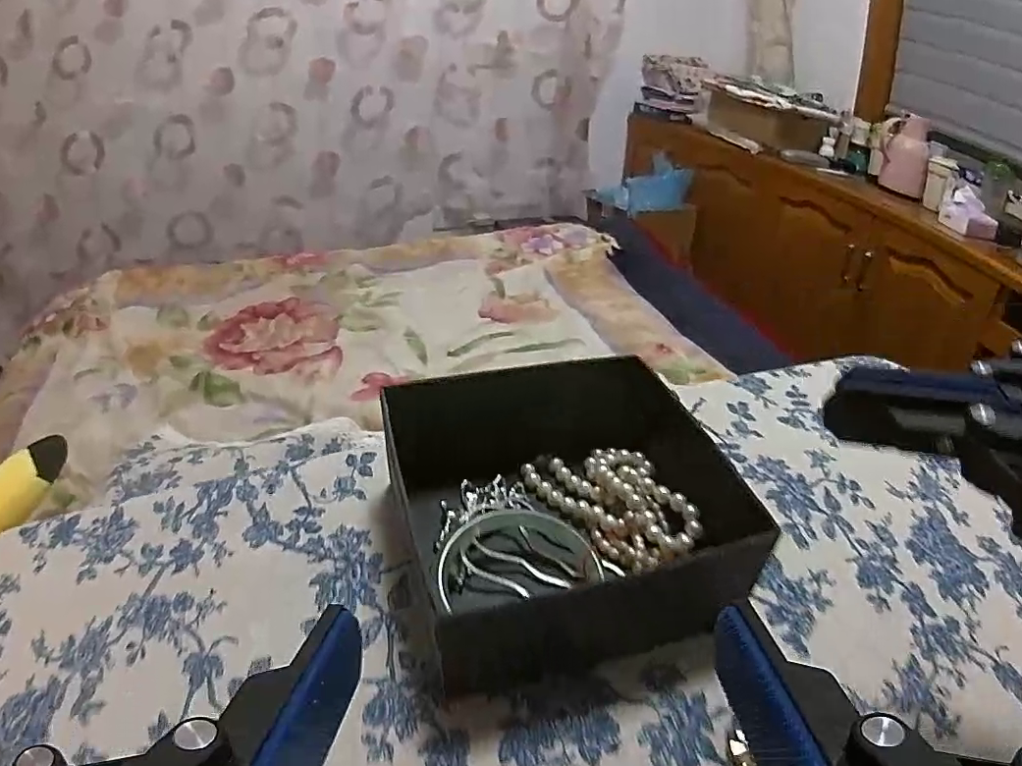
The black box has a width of fourteen centimetres.
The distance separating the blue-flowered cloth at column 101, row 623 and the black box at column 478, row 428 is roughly twenty centimetres.
